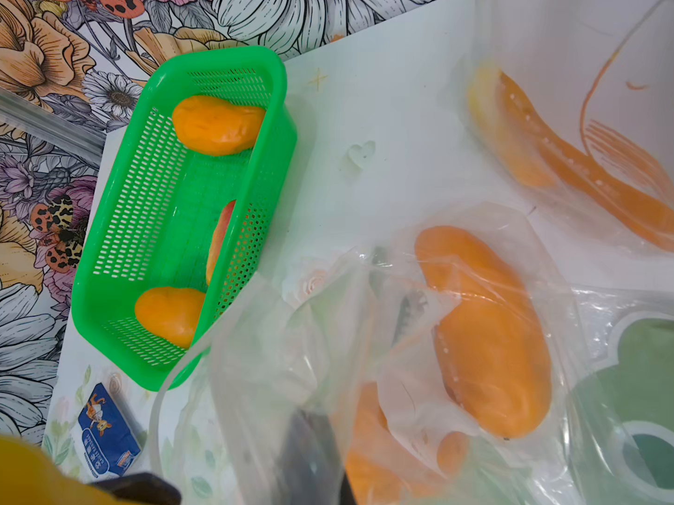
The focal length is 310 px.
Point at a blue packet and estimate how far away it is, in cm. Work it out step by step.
Pixel: (108, 436)
Opposite edges: (81, 442), (125, 422)
Apparent size = √((125 - 81)² + (442 - 422)²) = 48 px
Actual size ≈ 6.4 cm
Distance = focal length · actual size / apparent size = 310 · 6.4 / 48 = 41.3 cm
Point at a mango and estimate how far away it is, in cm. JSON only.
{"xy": [169, 315], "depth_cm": 36.3}
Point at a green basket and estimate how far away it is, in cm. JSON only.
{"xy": [100, 238], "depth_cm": 43.7}
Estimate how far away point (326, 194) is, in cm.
38.4
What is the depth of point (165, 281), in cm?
47.4
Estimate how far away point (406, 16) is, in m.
0.38
